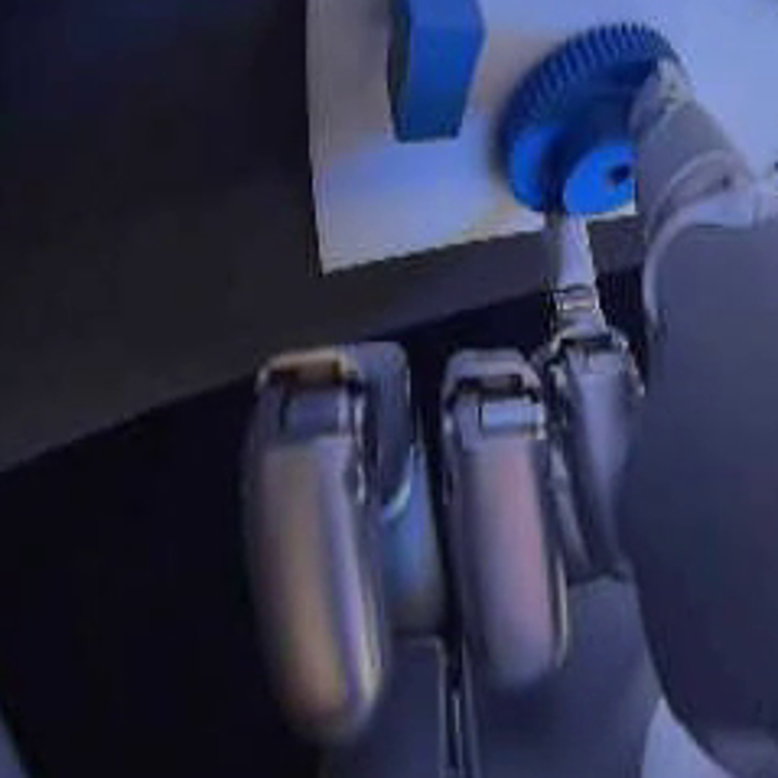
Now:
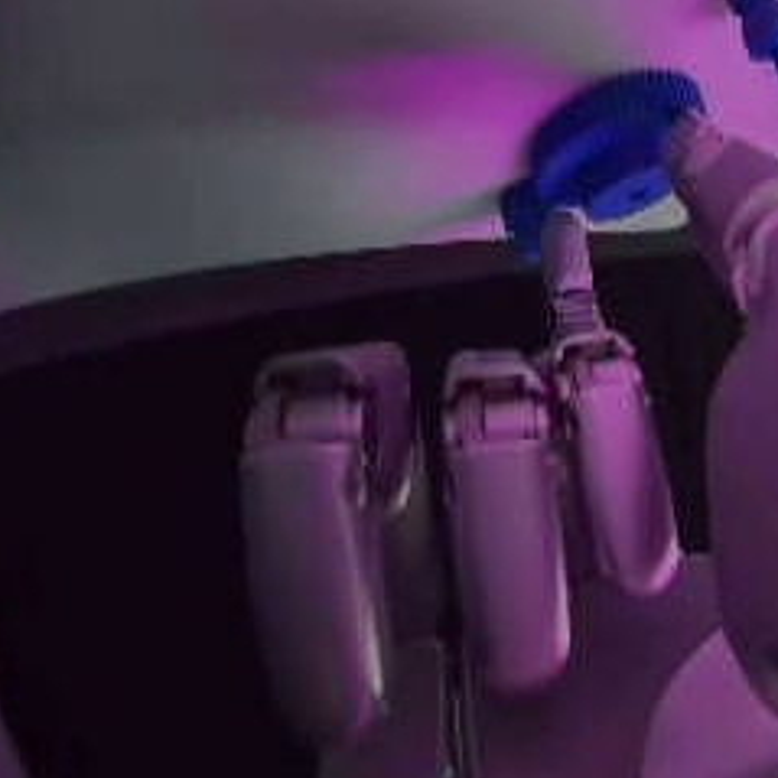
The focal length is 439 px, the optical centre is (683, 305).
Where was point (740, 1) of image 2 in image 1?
out of view
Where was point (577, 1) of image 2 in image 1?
out of view
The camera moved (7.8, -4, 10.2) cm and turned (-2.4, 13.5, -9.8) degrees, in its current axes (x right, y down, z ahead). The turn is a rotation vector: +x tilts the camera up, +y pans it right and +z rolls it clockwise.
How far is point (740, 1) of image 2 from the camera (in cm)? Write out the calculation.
Match in image 1: out of view, so can't triangulate
Depth ≈ 9.8 cm
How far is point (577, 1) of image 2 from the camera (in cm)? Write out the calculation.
Match in image 1: out of view, so can't triangulate
Depth ≈ 8.3 cm
